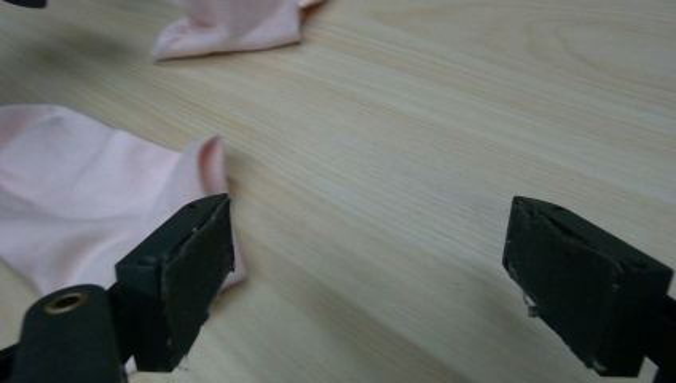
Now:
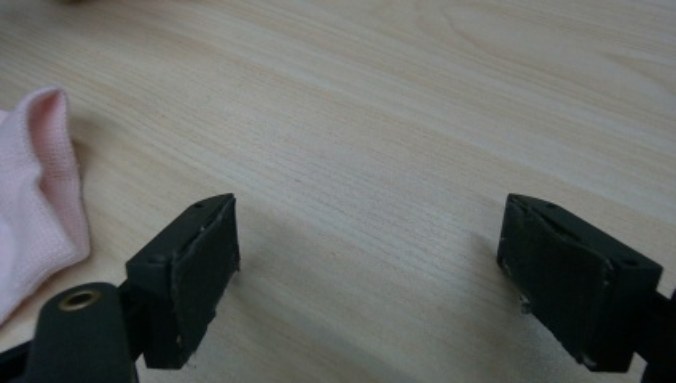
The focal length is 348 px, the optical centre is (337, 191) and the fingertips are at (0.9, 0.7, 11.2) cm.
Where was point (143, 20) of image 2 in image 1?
[268, 63]
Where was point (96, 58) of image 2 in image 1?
[231, 99]
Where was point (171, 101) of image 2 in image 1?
[297, 137]
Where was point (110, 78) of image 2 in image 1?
[244, 118]
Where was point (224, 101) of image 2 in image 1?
[343, 136]
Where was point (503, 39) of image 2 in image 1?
[627, 59]
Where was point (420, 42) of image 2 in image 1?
[532, 69]
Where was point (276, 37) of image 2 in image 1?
[387, 72]
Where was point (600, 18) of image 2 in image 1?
out of view
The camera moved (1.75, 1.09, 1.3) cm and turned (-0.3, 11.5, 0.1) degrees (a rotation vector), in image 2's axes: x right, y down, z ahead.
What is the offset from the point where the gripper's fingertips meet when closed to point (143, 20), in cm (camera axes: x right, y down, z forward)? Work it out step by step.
In image 1: (268, 63)
Lens distortion: small
Corrected for the turn = (268, 63) rotated by (0.3, -11.5, -0.1) degrees = (191, 53)
Disparity in x = 191 - 143 = 48 px
Pixels from centre = 191 - 337 = -146 px
Depth = (focal length * move right - pixels from centre * move ahead) / disparity = (348 * 1.75 - (-146) * 1.3) / 48 = (609 - (-189.8)) / 48 = 798.8 / 48 = 16.6 cm
Right of the camera ~ -9.4 cm
Down from the camera ~ -8.2 cm
Offset = (right, down, depth) - fingertips = (-9.4, -8.2, 16.6) - (0.9, 0.7, 11.2) = (-10.3, -8.9, 5.4) cm
Between the fingers? no
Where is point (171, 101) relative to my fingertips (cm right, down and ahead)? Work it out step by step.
In image 1: (297, 137)
Lens distortion: small
Corrected for the turn = (297, 137) rotated by (0.3, -11.5, -0.1) degrees = (223, 133)
Disparity in x = 223 - 171 = 52 px
Pixels from centre = 223 - 337 = -114 px
Depth = (focal length * move right - pixels from centre * move ahead) / disparity = (348 * 1.75 - (-114) * 1.3) / 52 = (609 - (-148.2)) / 52 = 757.2 / 52 = 14.6 cm
Right of the camera = (x - centre x) * depth / focal length = (171 - 337) * 14.6 / 348 = -7.0 cm
Down from the camera = (y - centre y) * depth / focal length = (101 - 191) * 14.6 / 348 = -3.8 cm
Offset = (right, down, depth) - fingertips = (-7.0, -3.8, 14.6) - (0.9, 0.7, 11.2) = (-7.9, -4.5, 3.4) cm
Between the fingers? no
